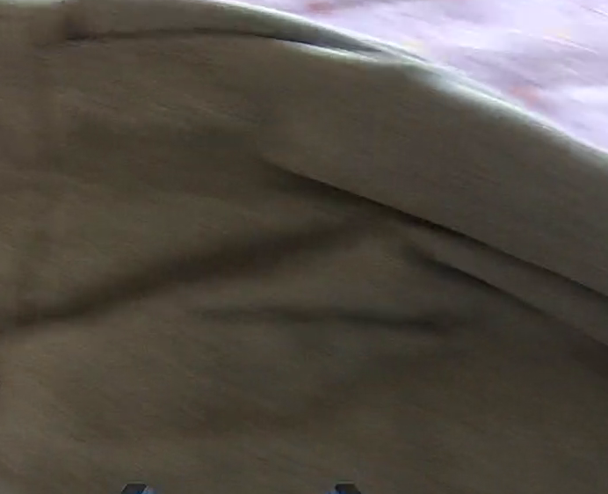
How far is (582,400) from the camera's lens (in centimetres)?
20.3

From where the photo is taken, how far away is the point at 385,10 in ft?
1.131

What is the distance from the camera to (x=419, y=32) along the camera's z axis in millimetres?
334

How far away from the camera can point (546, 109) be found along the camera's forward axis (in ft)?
0.986

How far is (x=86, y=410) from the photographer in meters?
0.226

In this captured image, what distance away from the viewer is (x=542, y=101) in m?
0.303
